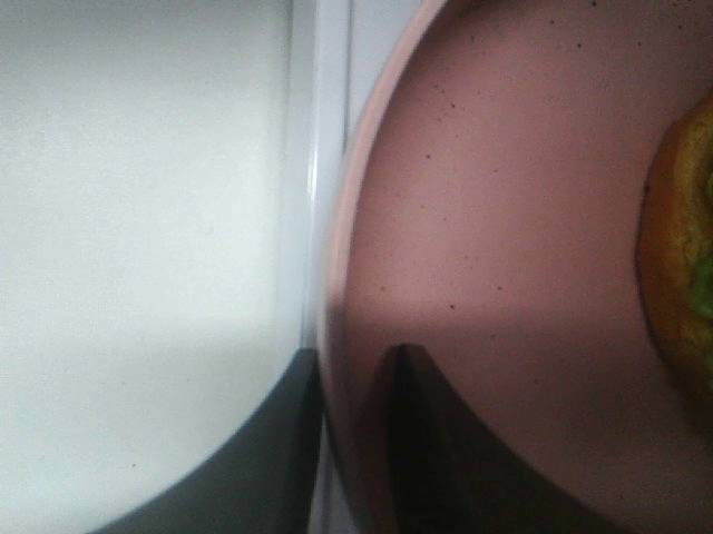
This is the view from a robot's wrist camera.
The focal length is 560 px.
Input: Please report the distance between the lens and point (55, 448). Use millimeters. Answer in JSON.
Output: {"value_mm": 151}
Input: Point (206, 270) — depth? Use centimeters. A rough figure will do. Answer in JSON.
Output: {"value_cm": 16}
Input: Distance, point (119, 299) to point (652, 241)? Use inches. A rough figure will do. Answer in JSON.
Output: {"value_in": 6}
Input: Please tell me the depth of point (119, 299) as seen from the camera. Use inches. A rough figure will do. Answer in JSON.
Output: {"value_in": 6}
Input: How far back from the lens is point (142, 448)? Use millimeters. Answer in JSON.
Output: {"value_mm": 156}
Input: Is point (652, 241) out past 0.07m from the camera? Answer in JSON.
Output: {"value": true}
